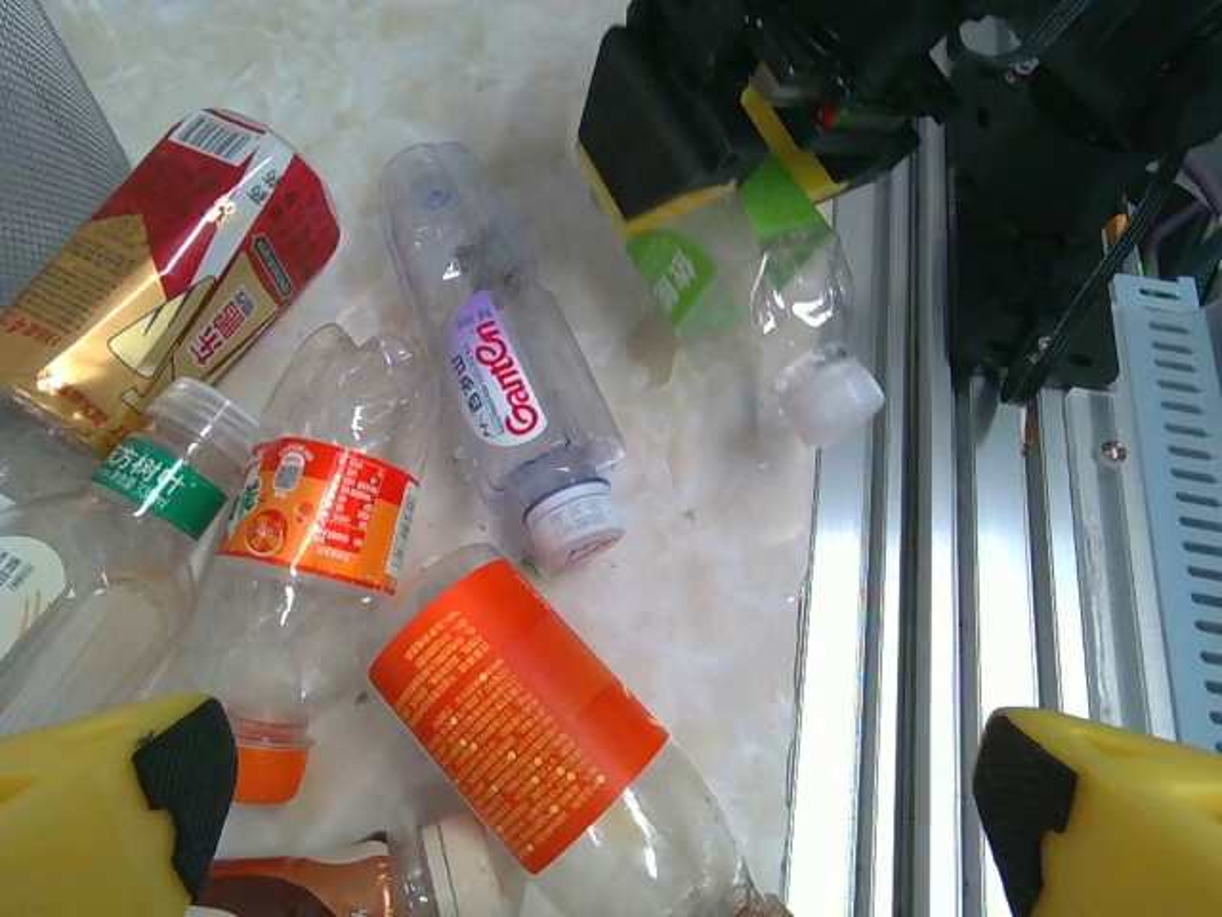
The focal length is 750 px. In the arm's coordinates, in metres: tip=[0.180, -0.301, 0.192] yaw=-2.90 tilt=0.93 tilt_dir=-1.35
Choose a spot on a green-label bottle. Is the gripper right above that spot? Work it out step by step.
Green-label bottle: at (764, 289)
Where the gripper would land: (587, 799)
Gap right in the picture ≈ 0.056 m
Gap up in the picture ≈ 0.154 m
Picture right, in the arm's axes = (cos(yaw), sin(yaw)) = (cos(-2.90), sin(-2.90)) = (-0.971, -0.239)
Picture up, in the arm's axes = (-sin(yaw), cos(yaw)) = (0.239, -0.971)
Move = gap right × picture right + gap up × picture up = 0.056 × (-0.971, -0.239) + 0.154 × (0.239, -0.971) = (-0.018, -0.163) m
New position = tip + move = (0.180, -0.301) + (-0.018, -0.163) = (0.162, -0.464) m
Length of the move = √((-0.018)² + (-0.163)²) = 0.164 m
Lined up (within 0.02 m)? 0.164 ≥ 0.02, so no
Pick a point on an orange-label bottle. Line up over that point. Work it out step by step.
Orange-label bottle: at (508, 736)
Where the gripper would land: (587, 799)
Gap right in the picture ≈ -0.022 m
Gap up in the picture ≈ 0.016 m
Picture right, in the arm's axes = (cos(yaw), sin(yaw)) = (cos(-2.90), sin(-2.90)) = (-0.971, -0.239)
Picture up, in the arm's axes = (-sin(yaw), cos(yaw)) = (0.239, -0.971)
Move = gap right × picture right + gap up × picture up = -0.022 × (-0.971, -0.239) + 0.016 × (0.239, -0.971) = (0.025, -0.010) m
New position = tip + move = (0.180, -0.301) + (0.025, -0.010) = (0.205, -0.311) m
Length of the move = √(0.025² + (-0.010)²) = 0.027 m
Lined up to begin with (within 0.02 m)? 0.027 ≥ 0.02, so no
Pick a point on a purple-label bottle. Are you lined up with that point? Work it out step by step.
Purple-label bottle: at (501, 381)
Where the gripper would land: (587, 799)
Gap right in the picture ≈ -0.031 m
Gap up in the picture ≈ 0.131 m
Picture right, in the arm's axes = (cos(yaw), sin(yaw)) = (cos(-2.90), sin(-2.90)) = (-0.971, -0.239)
Picture up, in the arm's axes = (-sin(yaw), cos(yaw)) = (0.239, -0.971)
Move = gap right × picture right + gap up × picture up = -0.031 × (-0.971, -0.239) + 0.131 × (0.239, -0.971) = (0.061, -0.120) m
New position = tip + move = (0.180, -0.301) + (0.061, -0.120) = (0.241, -0.421) m
Length of the move = √(0.061² + (-0.120)²) = 0.135 m
Lined up (within 0.02 m)? 0.135 ≥ 0.02, so no
